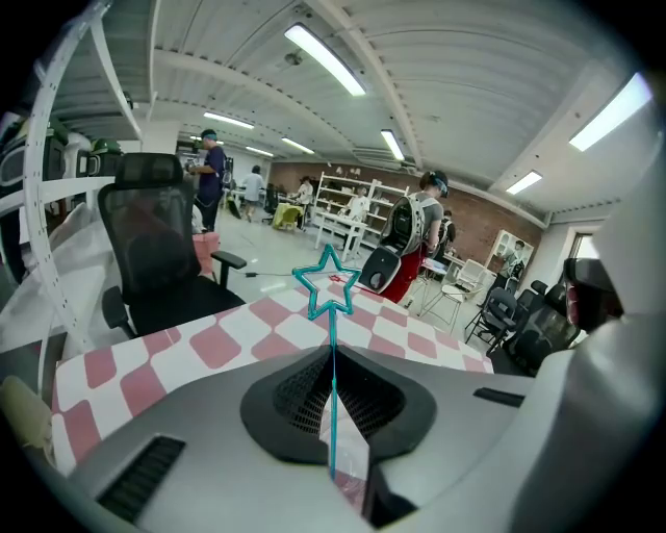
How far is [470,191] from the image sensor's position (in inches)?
118.18

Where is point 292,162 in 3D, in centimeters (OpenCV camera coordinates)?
(-145.9, -388.2, 511.0)

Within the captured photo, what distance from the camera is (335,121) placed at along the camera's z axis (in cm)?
283.2

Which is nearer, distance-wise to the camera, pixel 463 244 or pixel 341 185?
pixel 463 244

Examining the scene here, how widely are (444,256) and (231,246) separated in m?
4.737

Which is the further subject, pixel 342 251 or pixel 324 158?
pixel 324 158

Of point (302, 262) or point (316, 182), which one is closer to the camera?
point (302, 262)

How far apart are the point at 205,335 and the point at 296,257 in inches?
97.38

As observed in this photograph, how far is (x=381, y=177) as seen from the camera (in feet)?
13.939

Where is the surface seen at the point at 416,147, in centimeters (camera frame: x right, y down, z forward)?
(187.8, -267.6, 274.1)

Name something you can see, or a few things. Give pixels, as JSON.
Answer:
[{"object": "star stick", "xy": [334, 385]}, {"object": "cup", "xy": [348, 454]}]

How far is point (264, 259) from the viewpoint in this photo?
2272mm

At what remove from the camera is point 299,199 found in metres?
3.971

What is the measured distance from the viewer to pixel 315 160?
4.862 m

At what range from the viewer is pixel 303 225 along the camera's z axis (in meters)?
4.384

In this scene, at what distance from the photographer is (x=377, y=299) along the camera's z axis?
0.501m

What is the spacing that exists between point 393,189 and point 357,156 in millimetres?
1502

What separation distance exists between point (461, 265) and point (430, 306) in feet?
6.717
